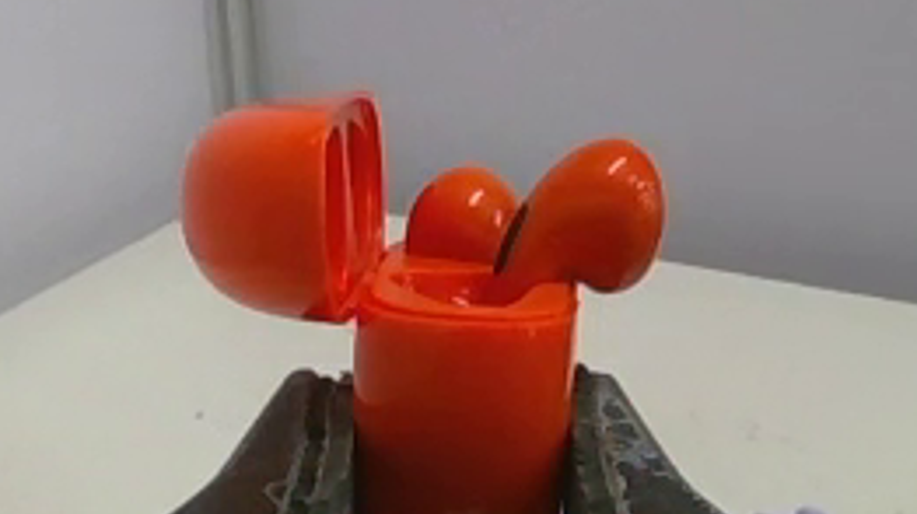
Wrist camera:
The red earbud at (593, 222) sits 5.2 inches from the camera.
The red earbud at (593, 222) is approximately 0.6 inches in width.
